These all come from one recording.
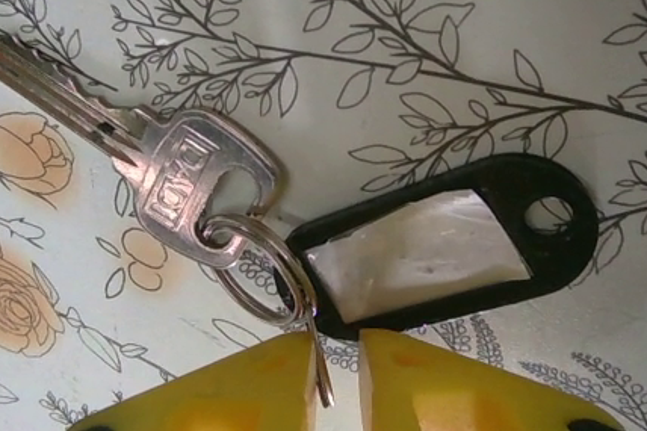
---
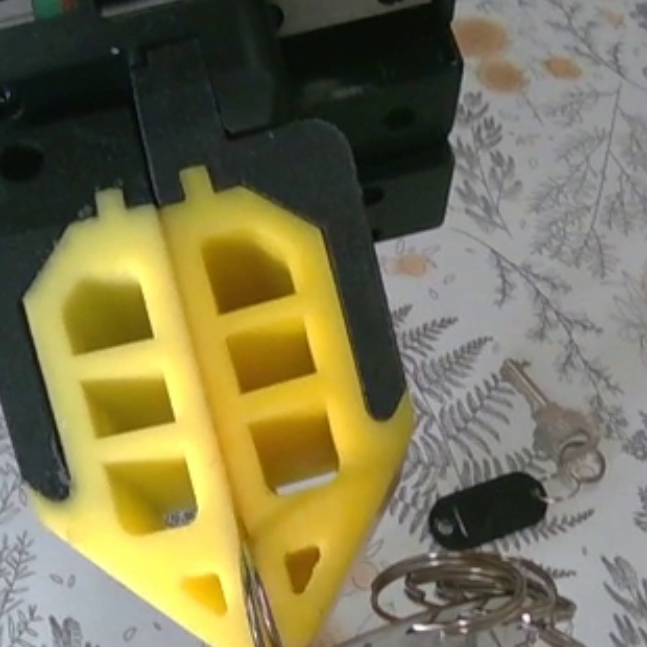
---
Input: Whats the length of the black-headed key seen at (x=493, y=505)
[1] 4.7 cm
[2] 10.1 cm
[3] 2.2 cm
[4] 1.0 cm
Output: 1
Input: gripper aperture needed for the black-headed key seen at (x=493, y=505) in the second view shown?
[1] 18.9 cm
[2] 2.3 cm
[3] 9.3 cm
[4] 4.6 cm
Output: 2
